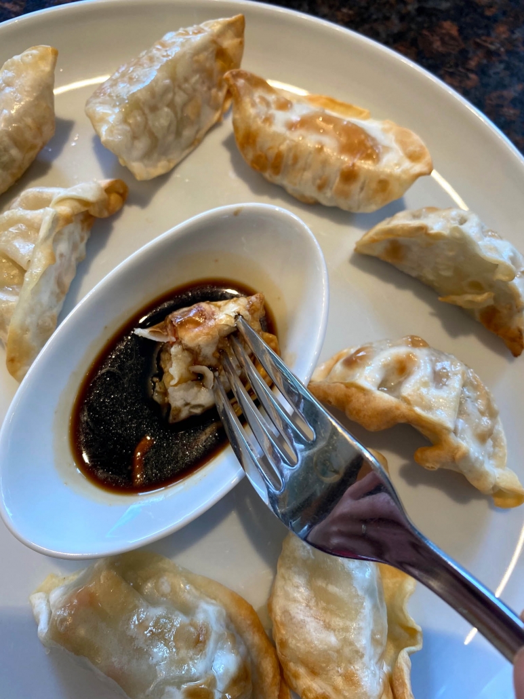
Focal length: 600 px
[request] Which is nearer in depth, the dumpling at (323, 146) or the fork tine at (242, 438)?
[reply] The fork tine
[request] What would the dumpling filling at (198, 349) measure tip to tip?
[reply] 1.8 in
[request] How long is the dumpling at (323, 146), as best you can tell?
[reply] 2.9 in
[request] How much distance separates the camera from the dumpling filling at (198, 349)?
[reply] 7.5 in
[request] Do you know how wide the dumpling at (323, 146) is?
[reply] 1.6 in
